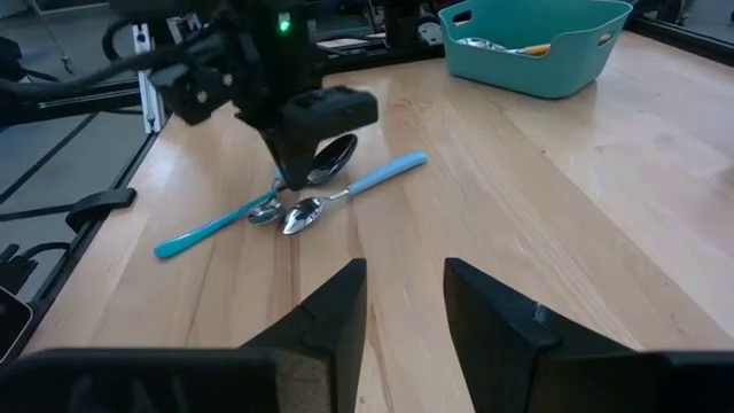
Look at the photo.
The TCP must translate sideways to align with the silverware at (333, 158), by two inches to the left.
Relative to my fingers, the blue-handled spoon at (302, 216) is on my left.
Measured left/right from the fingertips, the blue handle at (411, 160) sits one inch to the right.
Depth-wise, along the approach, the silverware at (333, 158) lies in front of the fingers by ten inches.
